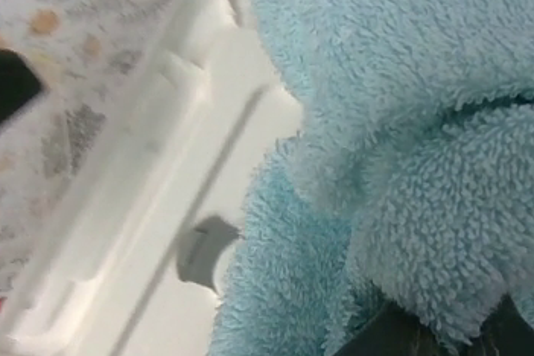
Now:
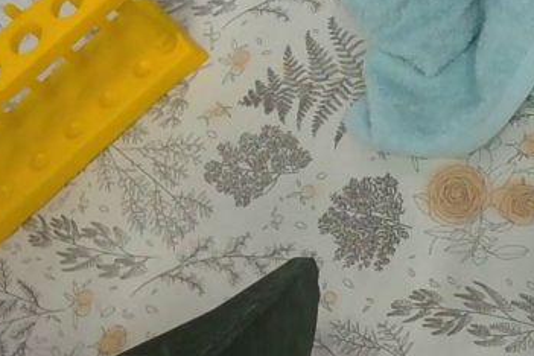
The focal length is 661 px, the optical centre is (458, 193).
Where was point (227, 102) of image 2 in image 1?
out of view
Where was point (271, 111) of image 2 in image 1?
out of view
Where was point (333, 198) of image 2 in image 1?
out of view
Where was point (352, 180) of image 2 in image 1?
out of view
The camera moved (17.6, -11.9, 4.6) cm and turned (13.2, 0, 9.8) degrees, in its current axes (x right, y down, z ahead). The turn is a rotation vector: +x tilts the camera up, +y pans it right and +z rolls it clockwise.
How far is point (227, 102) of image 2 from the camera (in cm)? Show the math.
Same point in image 1: out of view, so can't triangulate
Depth by eye ≈ 46.3 cm
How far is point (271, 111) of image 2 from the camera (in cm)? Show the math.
Same point in image 1: out of view, so can't triangulate
Depth by eye ≈ 45.4 cm
